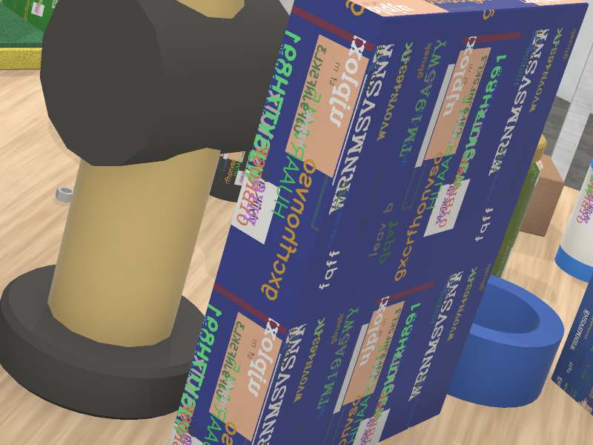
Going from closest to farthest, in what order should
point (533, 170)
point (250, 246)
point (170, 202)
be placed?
point (250, 246) < point (170, 202) < point (533, 170)

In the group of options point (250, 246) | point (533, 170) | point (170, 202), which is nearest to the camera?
point (250, 246)

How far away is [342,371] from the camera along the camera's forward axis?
815 millimetres

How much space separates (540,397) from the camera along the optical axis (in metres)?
1.015

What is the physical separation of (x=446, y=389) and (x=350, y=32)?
325mm

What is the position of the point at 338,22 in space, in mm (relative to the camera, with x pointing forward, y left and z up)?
(697, -20, 96)

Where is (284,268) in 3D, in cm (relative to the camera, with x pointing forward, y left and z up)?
(74.1, 0.6, -2.4)

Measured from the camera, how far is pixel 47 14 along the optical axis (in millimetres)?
1417

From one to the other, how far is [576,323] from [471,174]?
0.788 ft

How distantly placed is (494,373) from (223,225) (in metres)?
0.267

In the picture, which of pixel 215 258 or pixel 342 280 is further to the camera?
pixel 215 258

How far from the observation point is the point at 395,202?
772 mm

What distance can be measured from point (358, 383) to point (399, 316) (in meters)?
0.045

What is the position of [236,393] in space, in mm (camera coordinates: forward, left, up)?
(774, 32, -91)

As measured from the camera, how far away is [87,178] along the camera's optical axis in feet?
2.696

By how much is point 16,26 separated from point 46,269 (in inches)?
19.46

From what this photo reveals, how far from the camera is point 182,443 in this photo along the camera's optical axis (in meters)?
0.804

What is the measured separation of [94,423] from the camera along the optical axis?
32.74 inches

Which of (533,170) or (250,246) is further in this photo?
(533,170)

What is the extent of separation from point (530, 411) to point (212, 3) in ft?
1.253

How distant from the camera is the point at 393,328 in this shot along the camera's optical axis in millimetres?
839

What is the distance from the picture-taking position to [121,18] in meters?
0.763
